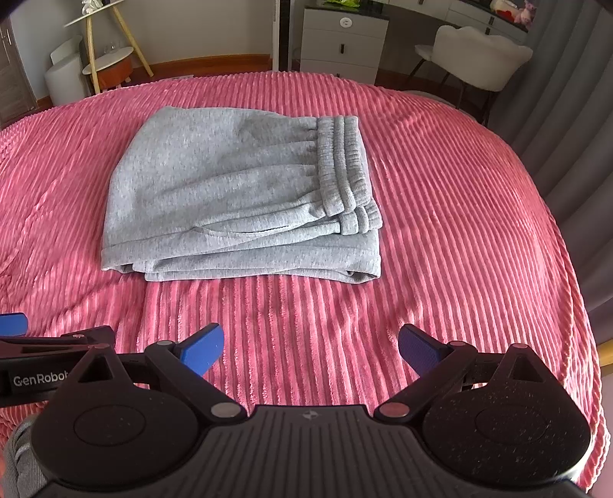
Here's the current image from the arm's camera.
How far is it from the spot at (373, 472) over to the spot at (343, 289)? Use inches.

approx. 10.5 inches

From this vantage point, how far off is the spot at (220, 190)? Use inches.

approx. 11.8 inches

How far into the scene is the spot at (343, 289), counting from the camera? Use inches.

approx. 12.1 inches

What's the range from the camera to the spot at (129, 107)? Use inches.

approx. 18.2 inches

